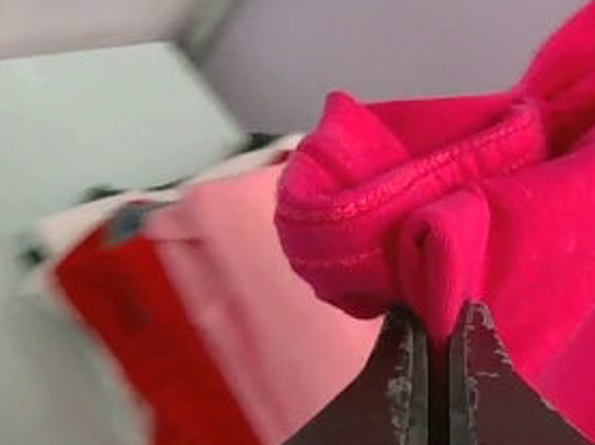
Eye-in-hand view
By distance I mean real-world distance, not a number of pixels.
1. If I drew a straight line from point 215,262 to point 153,373, how long would it be?
70 millimetres
2. Need depth of point 379,208 from the camera.
137 millimetres
3. I'd like to know which is nearer the camera: point 424,377 or point 153,373.
point 424,377
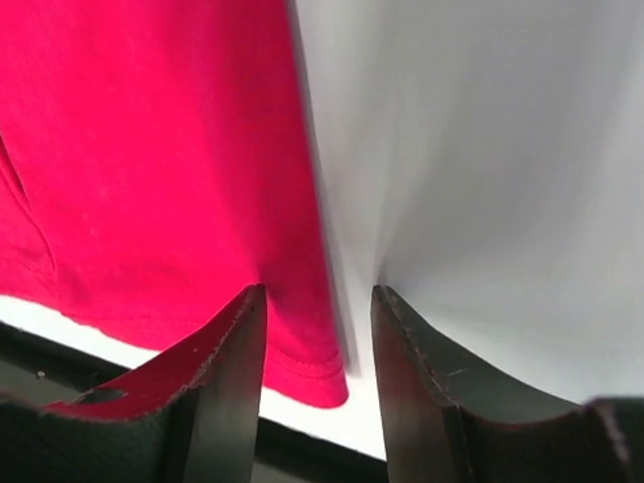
4. If I drew a straight line from point 446,375 to point 169,93, how long would it be?
112 millimetres
5. Need depth of point 169,93 from the camera.
148 millimetres
6. I'd like to know which is nearer the camera: point 446,375 or point 304,438.
point 446,375
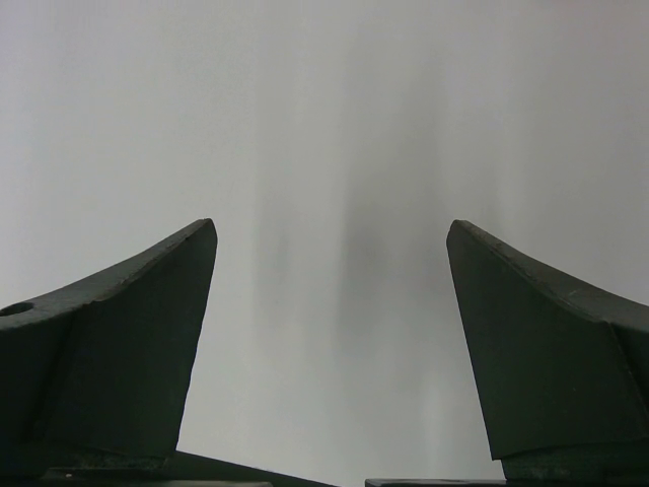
7. If I drew a straight line from point 629,408 to point 201,254, how long would it be?
114 millimetres
8. Need depth of point 276,366 from the camera.
275 millimetres
9. I'd like to know which is nearer the camera: point 201,254 or point 629,408.
point 629,408
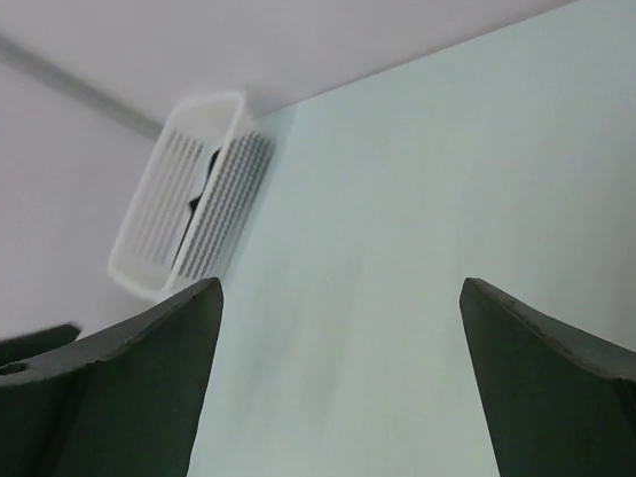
10. If I drew a straight line from point 95,431 to point 541,228, how long would it be?
443 millimetres
11. Need depth of point 461,85 from the camera.
571 millimetres
12. I'd like to know which is nearer the camera: point 572,322 or point 489,326.
point 489,326
